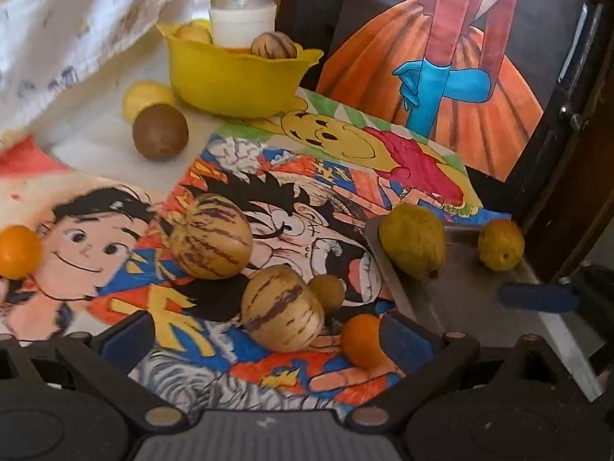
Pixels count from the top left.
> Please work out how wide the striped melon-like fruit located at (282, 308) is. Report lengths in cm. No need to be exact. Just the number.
5
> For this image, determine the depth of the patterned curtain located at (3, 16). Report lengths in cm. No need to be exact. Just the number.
14
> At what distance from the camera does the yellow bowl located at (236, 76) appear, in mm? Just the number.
368
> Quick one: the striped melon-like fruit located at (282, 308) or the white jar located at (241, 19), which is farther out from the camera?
white jar
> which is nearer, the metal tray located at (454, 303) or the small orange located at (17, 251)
small orange
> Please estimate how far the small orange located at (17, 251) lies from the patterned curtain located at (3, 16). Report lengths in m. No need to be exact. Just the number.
0.15
